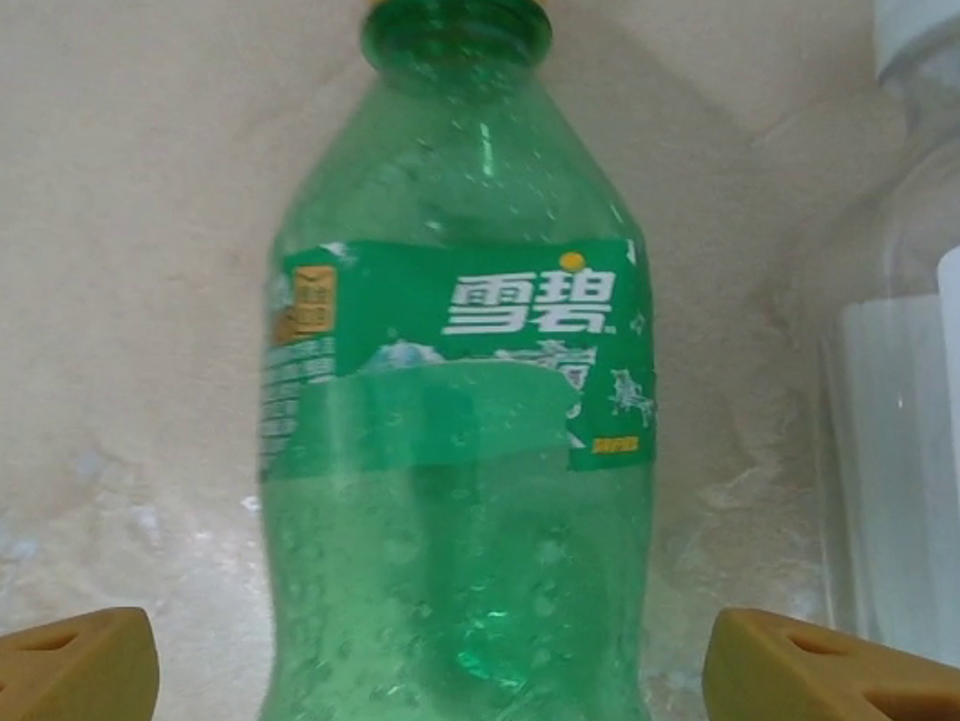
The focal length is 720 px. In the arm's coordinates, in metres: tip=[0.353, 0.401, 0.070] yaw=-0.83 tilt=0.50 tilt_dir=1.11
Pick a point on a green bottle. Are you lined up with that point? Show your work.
Green bottle: pixel (457, 499)
Going straight down, the gripper lands at: (430, 642)
Offset right in the picture ≈ 0.005 m
Offset up in the picture ≈ 0.020 m
Picture right, in the arm's axes = (cos(yaw), sin(yaw)) = (cos(-0.83), sin(-0.83)) = (0.675, -0.738)
Picture up, in the arm's axes = (-sin(yaw), cos(yaw)) = (0.738, 0.675)
Move = offset right × picture right + offset up × picture up = 0.005 × (0.675, -0.738) + 0.020 × (0.738, 0.675) = (0.018, 0.010) m
Goal = tip + move = (0.353, 0.401) + (0.018, 0.010) = (0.371, 0.411) m
Distance to move = √(0.018² + 0.010²) = 0.021 m
Lined up (within 0.02 m)? 0.021 ≥ 0.02, so no
